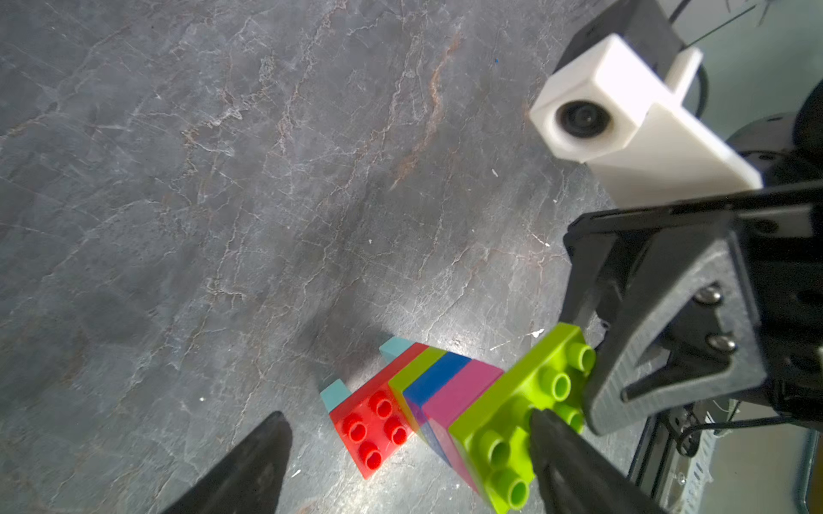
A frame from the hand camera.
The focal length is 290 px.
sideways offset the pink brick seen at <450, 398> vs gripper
Right: 1.8 centimeters
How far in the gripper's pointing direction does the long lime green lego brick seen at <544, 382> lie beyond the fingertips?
1.4 centimeters
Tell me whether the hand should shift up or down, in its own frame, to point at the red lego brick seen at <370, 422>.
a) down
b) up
a) down
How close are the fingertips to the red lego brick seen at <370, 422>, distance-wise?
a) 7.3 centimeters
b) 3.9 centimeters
a) 7.3 centimeters
